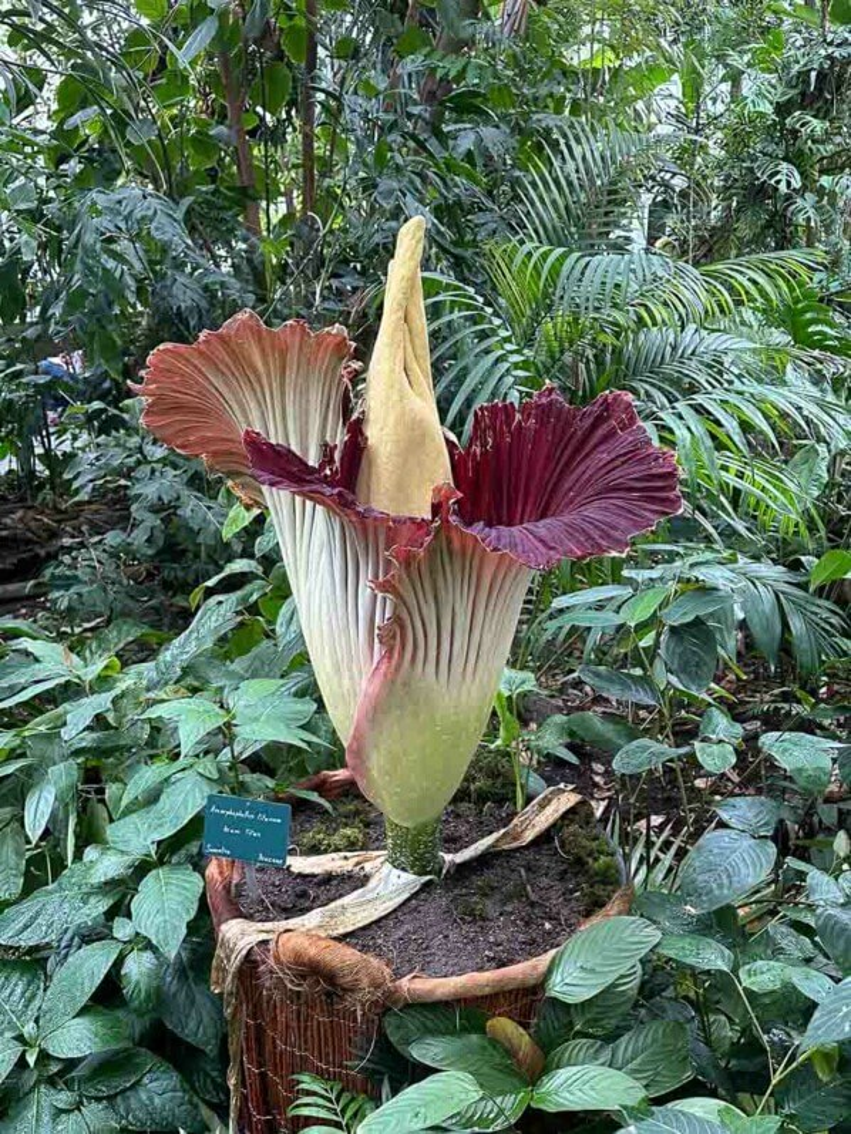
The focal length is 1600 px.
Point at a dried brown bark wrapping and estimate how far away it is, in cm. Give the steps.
Location: (337, 1006)
Opposite edges: (229, 1026), (628, 907)
Size in pixels = sqrt((628 - 229)^2 + (1026 - 907)^2) = 416 px
Physical size: about 80.5 cm
Distance from the camera = focal length * physical size / size in pixels = 1600 * 80.5 / 416 = 309.6 cm
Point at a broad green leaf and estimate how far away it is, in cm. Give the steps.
Location: (468, 1057)
Opposite edges: (413, 1043), (525, 1080)
Size in pixels = sqrt((525 - 413)^2 + (1080 - 1043)^2) = 118 px
Physical size: about 21.5 cm
Distance from the camera = focal length * physical size / size in pixels = 1600 * 21.5 / 118 = 291.5 cm
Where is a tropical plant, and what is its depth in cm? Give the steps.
Location: (397, 525)
Opposite edges: (300, 326), (437, 872)
Size in pixels = sqrt((437 - 300)^2 + (872 - 326)^2) = 563 px
Physical size: about 110.2 cm
Distance from the camera = focal length * physical size / size in pixels = 1600 * 110.2 / 563 = 313.2 cm
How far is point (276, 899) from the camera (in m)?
3.32
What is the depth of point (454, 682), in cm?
312.8
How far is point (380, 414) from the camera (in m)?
3.12
